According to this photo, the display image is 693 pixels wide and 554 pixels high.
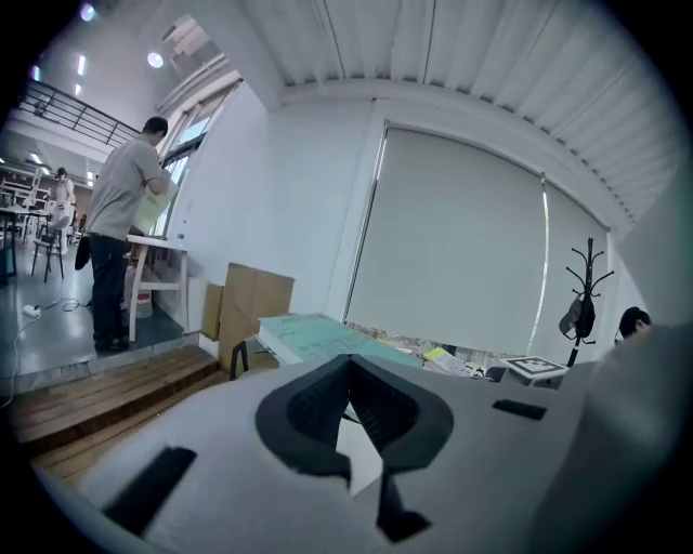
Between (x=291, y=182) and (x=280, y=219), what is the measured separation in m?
0.309

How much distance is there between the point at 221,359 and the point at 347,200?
1.639 m

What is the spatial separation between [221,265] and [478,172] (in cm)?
239.2

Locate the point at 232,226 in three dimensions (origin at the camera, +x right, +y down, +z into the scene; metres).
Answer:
(-0.981, -0.427, 1.212)

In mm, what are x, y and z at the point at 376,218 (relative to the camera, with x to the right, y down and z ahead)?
(236, -449, 1205)

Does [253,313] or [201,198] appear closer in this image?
[253,313]

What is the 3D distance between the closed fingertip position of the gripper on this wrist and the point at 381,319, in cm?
113.2

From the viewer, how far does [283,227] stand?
1119mm

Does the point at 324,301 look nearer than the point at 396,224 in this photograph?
Yes

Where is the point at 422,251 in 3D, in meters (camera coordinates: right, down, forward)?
(0.574, -0.182, 1.137)

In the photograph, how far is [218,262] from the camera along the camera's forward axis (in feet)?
4.037

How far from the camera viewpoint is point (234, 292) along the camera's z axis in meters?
1.140

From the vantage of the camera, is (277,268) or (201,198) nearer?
(277,268)

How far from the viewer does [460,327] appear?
1074 mm

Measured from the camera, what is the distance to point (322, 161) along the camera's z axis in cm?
108.8

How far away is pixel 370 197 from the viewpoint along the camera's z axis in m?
1.181

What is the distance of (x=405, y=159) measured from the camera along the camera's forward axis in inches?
45.90

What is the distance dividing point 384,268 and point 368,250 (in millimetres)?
185

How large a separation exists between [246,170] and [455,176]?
6.053 ft

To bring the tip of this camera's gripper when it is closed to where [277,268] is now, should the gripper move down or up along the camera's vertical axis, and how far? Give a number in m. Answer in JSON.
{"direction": "up", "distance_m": 0.104}

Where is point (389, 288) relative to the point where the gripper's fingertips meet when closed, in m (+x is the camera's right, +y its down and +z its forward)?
(0.314, 0.039, 1.064)

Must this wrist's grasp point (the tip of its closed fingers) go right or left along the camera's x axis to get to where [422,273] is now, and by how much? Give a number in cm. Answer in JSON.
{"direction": "right", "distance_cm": 56.1}

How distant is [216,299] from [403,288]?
1.553 meters

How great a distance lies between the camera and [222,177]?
1269 mm

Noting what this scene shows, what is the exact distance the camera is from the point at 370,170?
1031 mm
